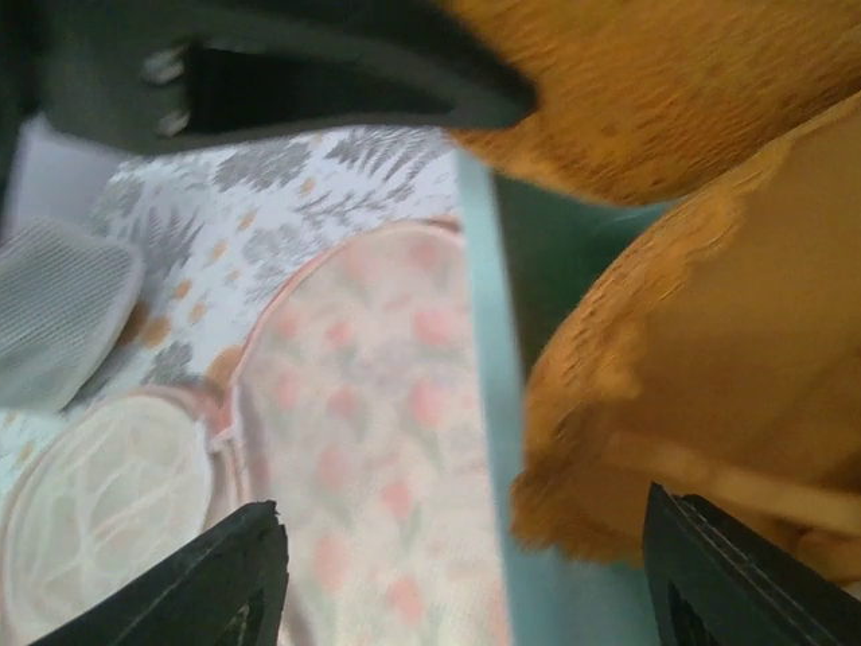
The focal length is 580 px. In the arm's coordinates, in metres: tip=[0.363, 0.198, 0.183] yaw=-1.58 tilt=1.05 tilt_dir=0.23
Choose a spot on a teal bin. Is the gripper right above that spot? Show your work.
Teal bin: at (514, 222)
Going straight down, the gripper lands at: (525, 560)
Offset right in the image ≈ 0.000 m
Offset up in the image ≈ 0.093 m
Image right, in the arm's axes = (cos(yaw), sin(yaw)) = (cos(-1.58), sin(-1.58)) = (-0.009, -1.000)
Image up, in the arm's axes = (-sin(yaw), cos(yaw)) = (1.000, -0.009)
Move = offset right × image right + offset up × image up = 0.000 × (-0.009, -1.000) + 0.093 × (1.000, -0.009) = (0.093, -0.001) m
New position = tip + move = (0.363, 0.198) + (0.093, -0.001) = (0.456, 0.197) m
Length of the move = √(0.093² + (-0.001)²) = 0.093 m
Lined up (within 0.02 m)? 0.093 ≥ 0.02, so no
